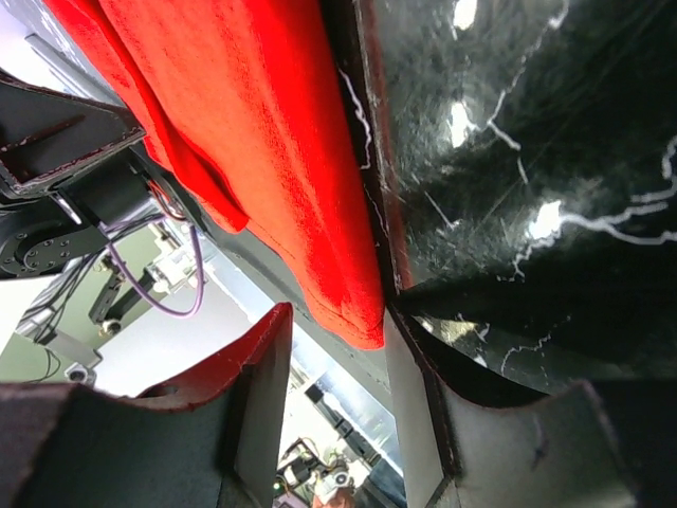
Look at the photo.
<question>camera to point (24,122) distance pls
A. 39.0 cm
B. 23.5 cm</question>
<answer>B</answer>
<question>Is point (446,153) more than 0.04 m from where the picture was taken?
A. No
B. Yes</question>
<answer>B</answer>
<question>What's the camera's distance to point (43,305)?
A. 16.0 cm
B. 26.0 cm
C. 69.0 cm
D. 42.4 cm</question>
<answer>C</answer>
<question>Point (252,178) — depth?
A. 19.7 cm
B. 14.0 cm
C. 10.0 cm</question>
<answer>B</answer>
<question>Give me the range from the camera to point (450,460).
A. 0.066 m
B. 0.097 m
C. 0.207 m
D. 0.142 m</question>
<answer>A</answer>
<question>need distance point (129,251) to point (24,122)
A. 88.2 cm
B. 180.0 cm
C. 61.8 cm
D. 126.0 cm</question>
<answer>D</answer>
